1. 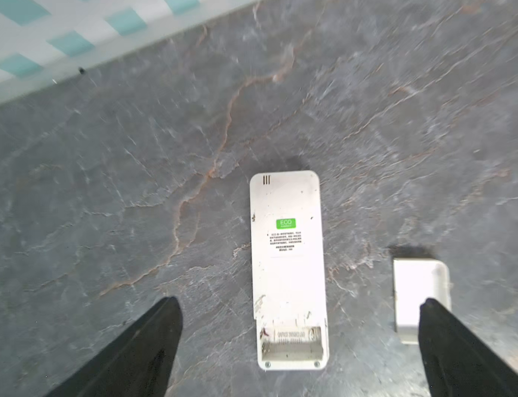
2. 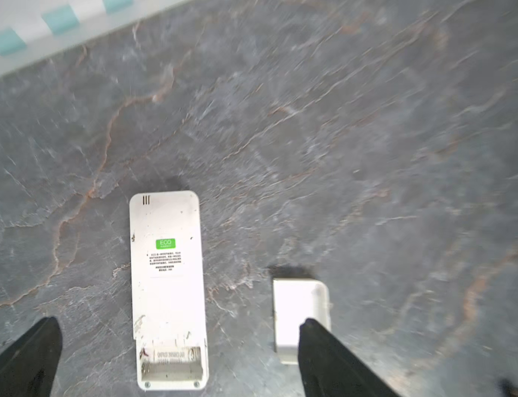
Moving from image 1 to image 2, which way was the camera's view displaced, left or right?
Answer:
Right
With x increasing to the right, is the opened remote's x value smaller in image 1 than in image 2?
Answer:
No
